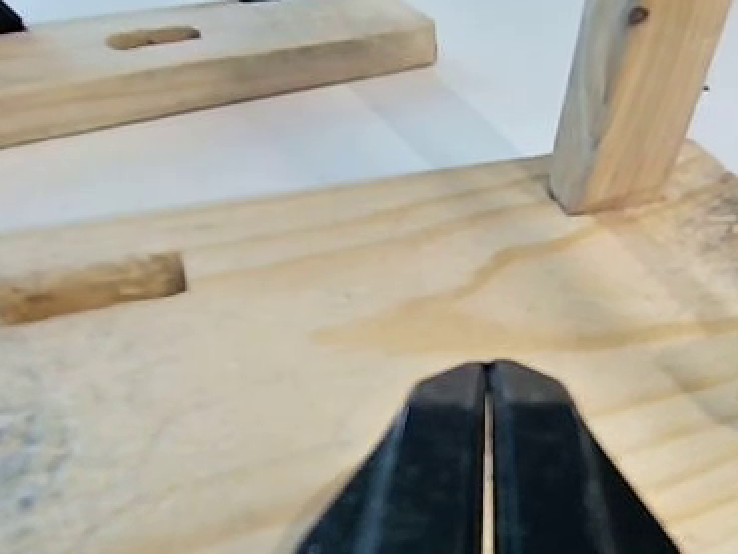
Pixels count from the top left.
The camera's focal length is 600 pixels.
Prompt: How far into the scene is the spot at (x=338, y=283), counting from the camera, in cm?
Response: Somewhere near 15.0 centimetres.

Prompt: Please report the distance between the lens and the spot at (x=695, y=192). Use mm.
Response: I'd estimate 186 millimetres.

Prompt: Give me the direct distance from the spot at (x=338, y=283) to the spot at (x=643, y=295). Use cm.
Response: Close to 7.9 centimetres.

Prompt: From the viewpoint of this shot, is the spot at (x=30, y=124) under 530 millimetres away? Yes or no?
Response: Yes

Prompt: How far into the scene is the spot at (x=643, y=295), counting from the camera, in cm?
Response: 15.0 centimetres, roughly.

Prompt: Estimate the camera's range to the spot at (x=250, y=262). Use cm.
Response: The spot at (x=250, y=262) sits about 15.5 centimetres away.

